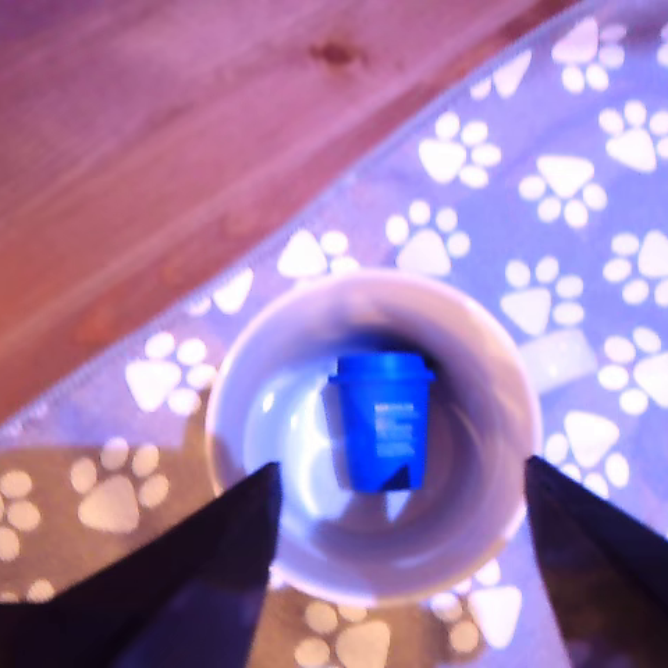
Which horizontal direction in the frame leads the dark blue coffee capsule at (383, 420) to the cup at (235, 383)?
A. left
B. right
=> A. left
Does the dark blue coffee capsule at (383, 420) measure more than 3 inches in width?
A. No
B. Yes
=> A. No
